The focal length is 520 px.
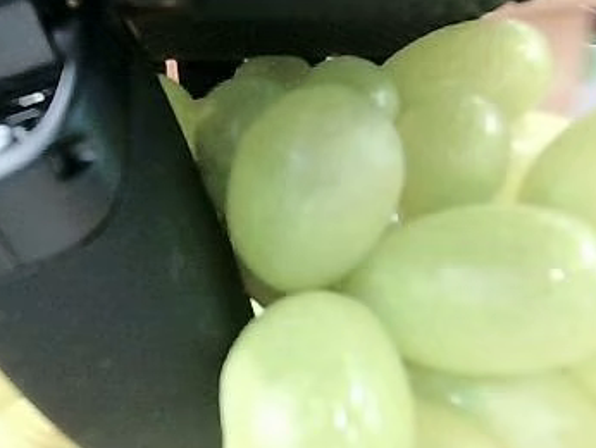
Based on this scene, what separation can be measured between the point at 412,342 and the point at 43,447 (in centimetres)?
9.8

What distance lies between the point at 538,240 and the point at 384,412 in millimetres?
29

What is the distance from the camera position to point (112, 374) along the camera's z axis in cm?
6.6

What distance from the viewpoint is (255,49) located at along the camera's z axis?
0.085 meters

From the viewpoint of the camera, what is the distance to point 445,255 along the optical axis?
72 mm

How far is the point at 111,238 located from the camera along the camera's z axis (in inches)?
2.21

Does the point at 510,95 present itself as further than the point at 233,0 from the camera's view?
Yes

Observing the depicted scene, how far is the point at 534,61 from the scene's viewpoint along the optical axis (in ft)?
0.292

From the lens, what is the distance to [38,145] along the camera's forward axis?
0.154ft

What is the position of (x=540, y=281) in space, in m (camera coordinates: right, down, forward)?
(0.029, 0.007, 0.067)

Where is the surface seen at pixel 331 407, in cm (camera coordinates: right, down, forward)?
(0.3, 2.0, 5.8)

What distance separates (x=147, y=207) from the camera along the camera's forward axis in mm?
58

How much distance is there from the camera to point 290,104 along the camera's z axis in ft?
0.226

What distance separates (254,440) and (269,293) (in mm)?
23

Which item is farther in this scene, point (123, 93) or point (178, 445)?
point (178, 445)

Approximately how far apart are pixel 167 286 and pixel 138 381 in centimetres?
1.5

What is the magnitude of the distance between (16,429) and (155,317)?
0.274ft

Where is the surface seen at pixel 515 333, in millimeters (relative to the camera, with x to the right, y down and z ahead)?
(27, 14, 69)

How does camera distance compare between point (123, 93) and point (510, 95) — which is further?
point (510, 95)

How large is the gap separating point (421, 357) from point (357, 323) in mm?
15

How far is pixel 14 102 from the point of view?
0.166 feet
